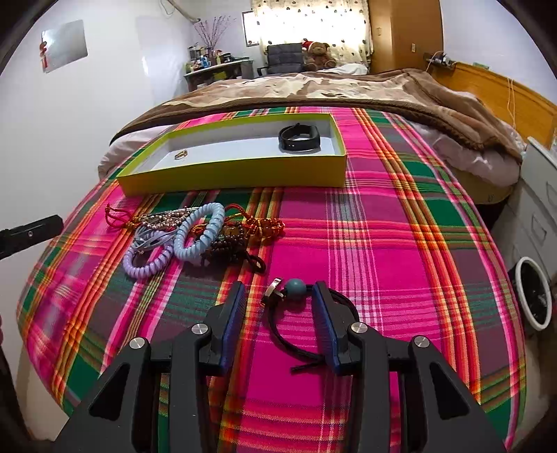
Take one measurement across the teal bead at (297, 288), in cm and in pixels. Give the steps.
Physical size ≈ 1.2 cm
Endpoints: (284, 288), (305, 288)
Size in the image = 305 - 284 = 21 px
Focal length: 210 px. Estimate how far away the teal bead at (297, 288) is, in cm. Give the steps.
Distance = focal length * physical size / size in the image = 210 * 1.2 / 21 = 12.0 cm
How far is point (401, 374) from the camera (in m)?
0.061
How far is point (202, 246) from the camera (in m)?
0.137
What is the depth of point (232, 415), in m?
0.076
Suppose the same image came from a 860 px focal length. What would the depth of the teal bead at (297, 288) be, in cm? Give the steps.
Distance = focal length * physical size / size in the image = 860 * 1.2 / 21 = 49.1 cm
